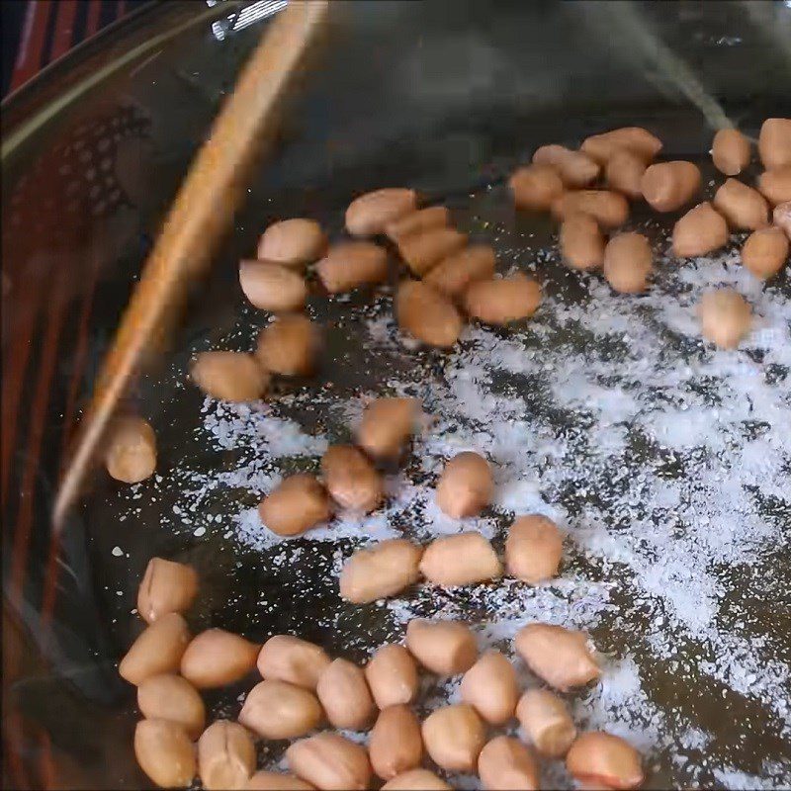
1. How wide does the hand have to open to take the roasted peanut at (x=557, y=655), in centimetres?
Approx. 0.9 cm.
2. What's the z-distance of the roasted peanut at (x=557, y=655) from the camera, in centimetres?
Approx. 23.8 cm.
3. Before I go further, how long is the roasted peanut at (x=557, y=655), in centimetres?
Approx. 1.4 cm.
